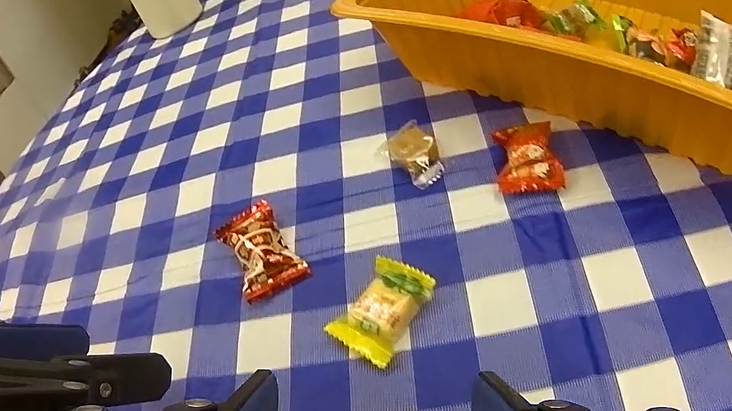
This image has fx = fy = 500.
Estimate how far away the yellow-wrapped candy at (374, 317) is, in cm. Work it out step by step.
Real size ≈ 4.5 cm
Edges: (353, 350), (408, 265)
Size in pixels = √((408 - 353)² + (350 - 265)²) = 101 px
Distance = focal length · real size / size in pixels = 500 · 4.5 / 101 = 22.3 cm
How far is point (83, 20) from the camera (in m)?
2.163
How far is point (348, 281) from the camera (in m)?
0.237
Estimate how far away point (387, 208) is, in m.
0.257
